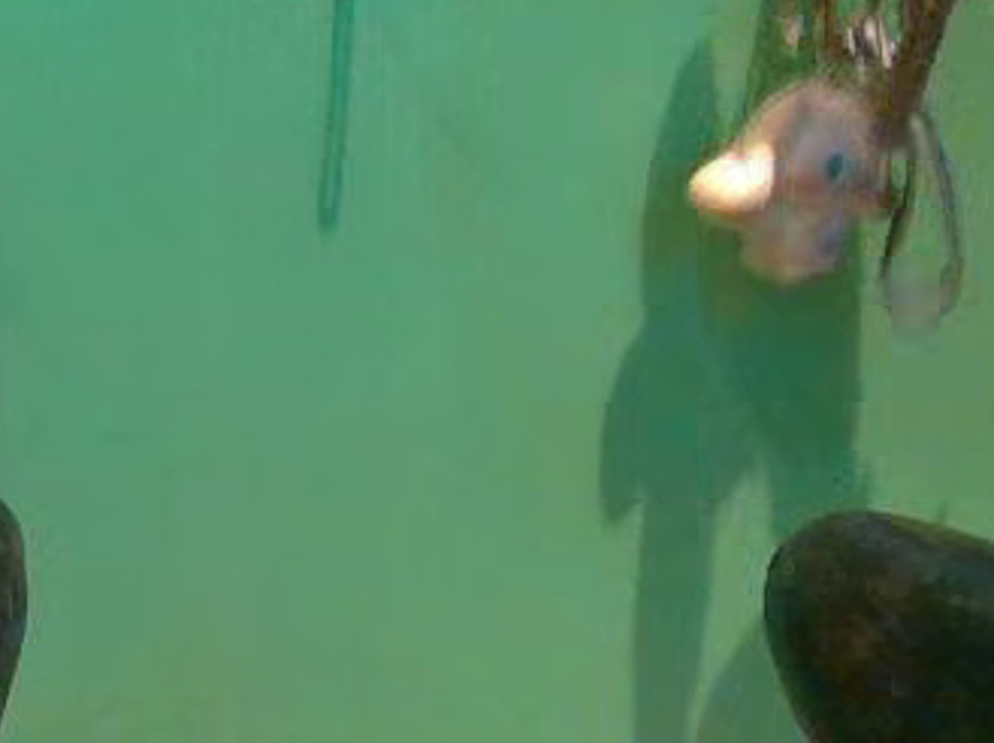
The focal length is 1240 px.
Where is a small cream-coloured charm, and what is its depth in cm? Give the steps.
Position in the image: (805, 176)
Endpoints: (746, 124), (853, 226)
Size in the image = sqrt((853 - 746)^2 + (226 - 124)^2) = 148 px
Actual size: about 3.1 cm
Distance from the camera = focal length * actual size / size in the image = 1240 * 3.1 / 148 = 26.0 cm
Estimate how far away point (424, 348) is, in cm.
26.8
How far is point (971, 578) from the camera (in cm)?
8.1
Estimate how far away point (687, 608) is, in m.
0.33
